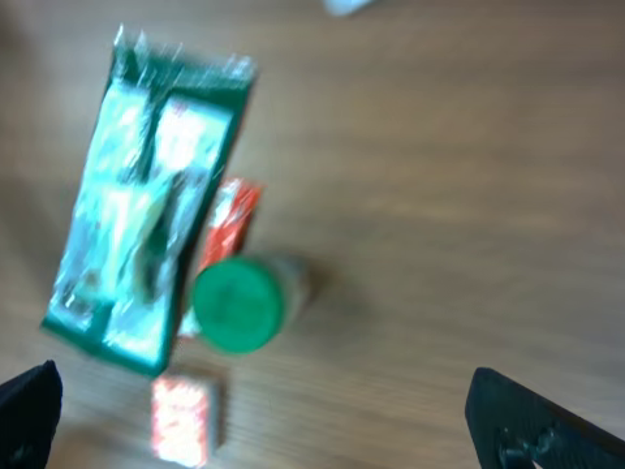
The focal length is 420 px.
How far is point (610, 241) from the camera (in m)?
0.279
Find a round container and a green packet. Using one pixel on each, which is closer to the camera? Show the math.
Round container: pixel (251, 287), depth ≈ 27.6 cm
Green packet: pixel (173, 103), depth ≈ 36.8 cm
Comparison: 27.6 < 36.8
Closer: round container
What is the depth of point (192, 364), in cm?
39.3
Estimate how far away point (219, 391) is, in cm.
38.6
